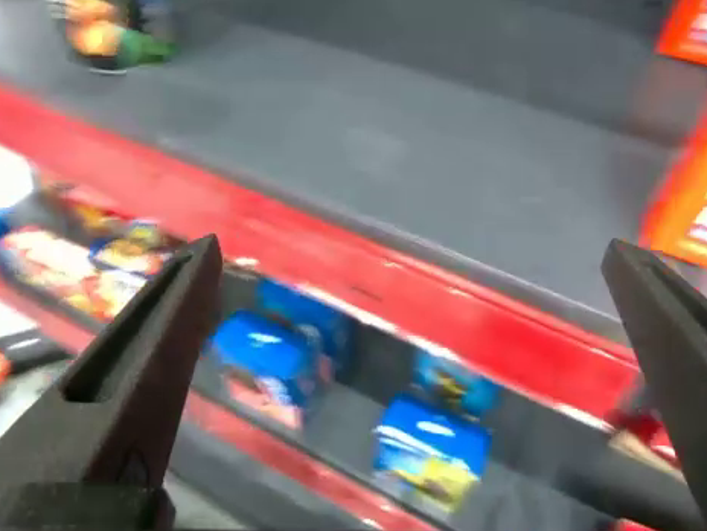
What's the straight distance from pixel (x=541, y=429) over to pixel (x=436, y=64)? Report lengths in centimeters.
43
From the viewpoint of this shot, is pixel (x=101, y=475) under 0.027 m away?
no
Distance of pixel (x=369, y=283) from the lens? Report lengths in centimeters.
23
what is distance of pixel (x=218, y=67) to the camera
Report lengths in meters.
0.32
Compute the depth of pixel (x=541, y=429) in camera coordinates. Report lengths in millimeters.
558
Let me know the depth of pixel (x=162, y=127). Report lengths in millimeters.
279
